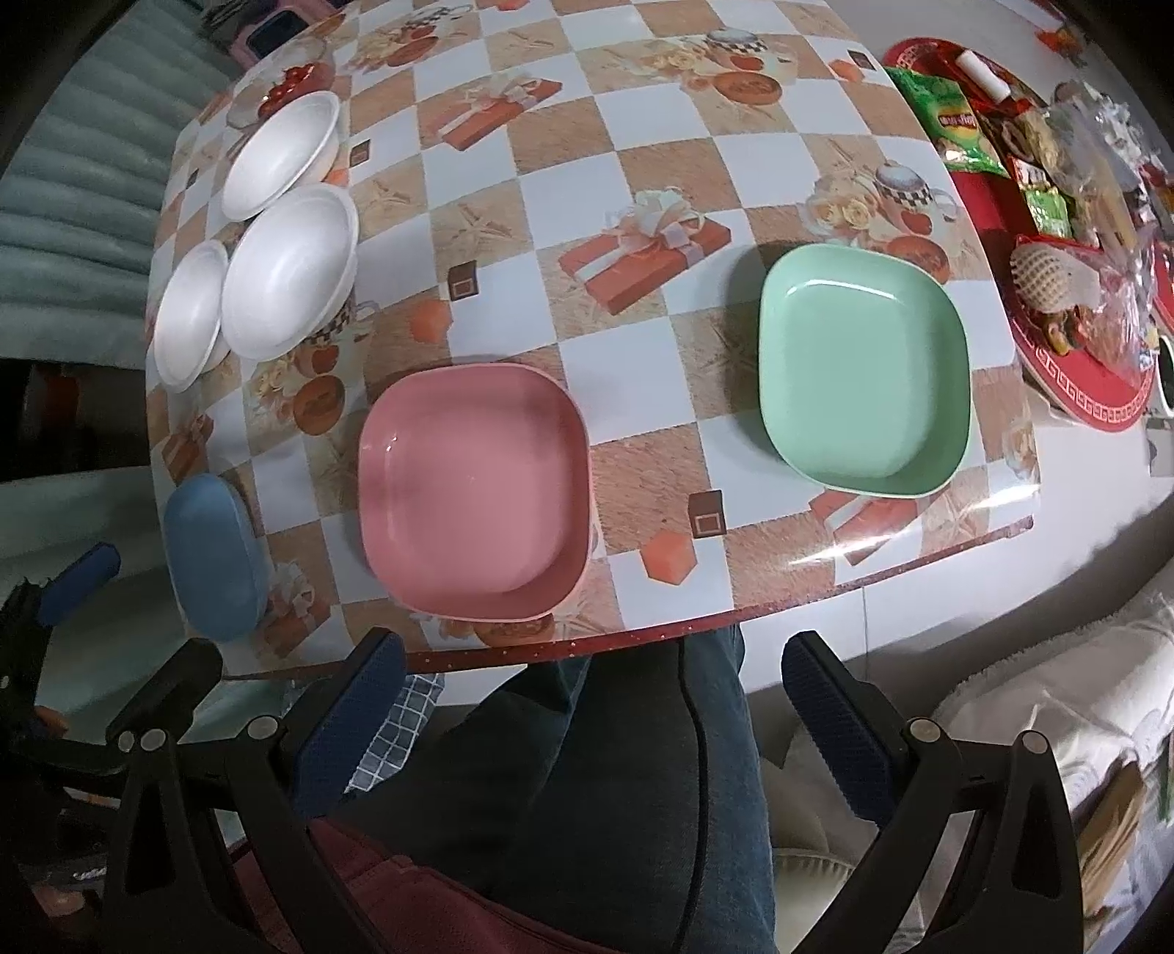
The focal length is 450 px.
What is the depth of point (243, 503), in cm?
29.8
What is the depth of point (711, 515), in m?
0.261
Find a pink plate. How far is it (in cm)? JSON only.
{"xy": [473, 487], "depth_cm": 27.0}
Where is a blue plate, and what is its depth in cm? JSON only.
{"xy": [213, 557], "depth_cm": 29.2}
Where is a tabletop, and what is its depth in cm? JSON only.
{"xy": [660, 183], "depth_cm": 24.3}
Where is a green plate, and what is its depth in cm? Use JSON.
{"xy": [863, 378], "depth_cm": 24.7}
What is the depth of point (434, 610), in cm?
27.0
